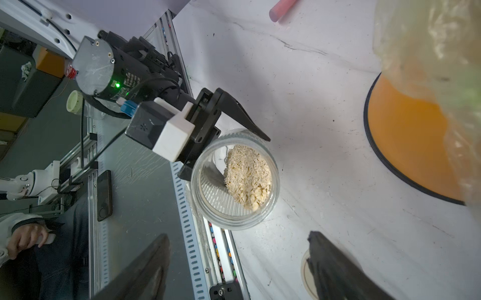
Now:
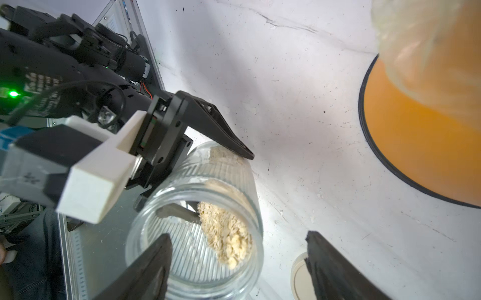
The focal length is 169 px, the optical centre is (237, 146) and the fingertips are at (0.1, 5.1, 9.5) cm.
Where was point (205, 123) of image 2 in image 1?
[235, 110]
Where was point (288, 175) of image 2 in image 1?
[300, 175]
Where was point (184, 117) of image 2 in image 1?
[221, 106]
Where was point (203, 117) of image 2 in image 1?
[235, 106]
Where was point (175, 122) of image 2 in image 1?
[214, 111]
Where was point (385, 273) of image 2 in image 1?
[389, 266]
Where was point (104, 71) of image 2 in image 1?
[160, 76]
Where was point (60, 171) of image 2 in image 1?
[160, 123]
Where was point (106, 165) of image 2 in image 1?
[182, 124]
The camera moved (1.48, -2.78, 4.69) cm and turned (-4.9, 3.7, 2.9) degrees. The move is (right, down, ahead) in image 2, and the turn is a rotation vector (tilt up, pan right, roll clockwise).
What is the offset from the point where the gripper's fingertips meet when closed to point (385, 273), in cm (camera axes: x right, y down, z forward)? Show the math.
Same point in image 1: (389, 266)
Lens distortion: small
Corrected for the turn = (389, 266) rotated by (4.9, -3.7, -2.9) degrees = (368, 233)
Disparity in y = 233 - 273 = -40 px
Pixels from centre = 233 - 146 = 87 px
Depth = (focal length * move down - pixels from centre * move ahead) / disparity = (169 * (-2.78) - 87 * 4.69) / (-40) = (-469.82 - 408.03) / (-40) = -877.85 / (-40) = 21.9 cm
Right of the camera ~ 19.2 cm
Down from the camera ~ 15.4 cm
From the fingertips = (right, down, depth) - fingertips = (19.2, 15.4, 21.9) - (0.1, 5.1, 9.5) = (19.1, 10.3, 12.4) cm
Between the fingers? no
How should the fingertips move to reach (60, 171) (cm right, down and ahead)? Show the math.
Same point in image 1: (160, 123)
Lens distortion: small
Corrected for the turn = (160, 123) rotated by (4.9, -3.7, -2.9) degrees = (144, 111)
Disparity in x = 144 - 60 = 84 px
Pixels from centre = 144 - 237 = -93 px
Depth = (focal length * move right - pixels from centre * move ahead) / disparity = (169 * 1.48 - (-93) * 4.69) / 84 = (250.12 - (-436.17)) / 84 = 686.29 / 84 = 8.2 cm
Right of the camera = (x - centre x) * depth / focal length = (60 - 237) * 8.2 / 169 = -8.6 cm
Down from the camera = (y - centre y) * depth / focal length = (171 - 146) * 8.2 / 169 = 1.2 cm
From the fingertips = (right, down, depth) - fingertips = (-8.6, 1.2, 8.2) - (0.1, 5.1, 9.5) = (-8.7, -3.9, -1.3) cm
Between the fingers? no
